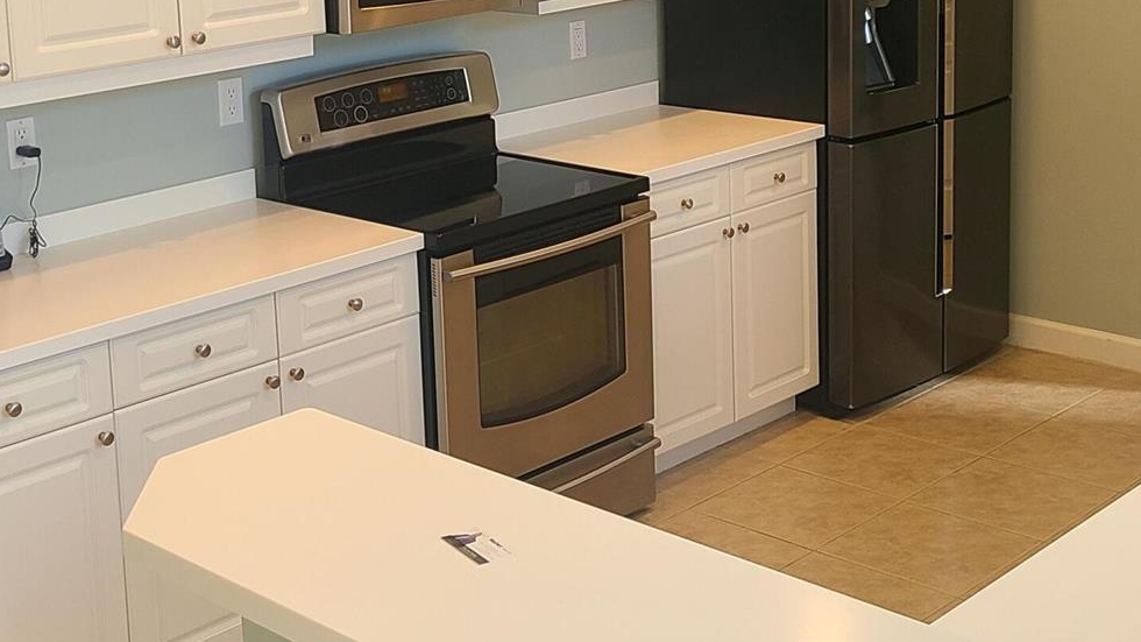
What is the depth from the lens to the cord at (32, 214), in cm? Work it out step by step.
Edge pixels: (27, 144), (39, 257)
Real size parallel to the image plane ≈ 25.9 cm
Size in pixels = √((39 - 27)² + (257 - 144)²) = 114 px
Focal length ≈ 1790 px
Depth = focal length · real size / size in pixels = 1790 · 25.9 / 114 = 406.7 cm
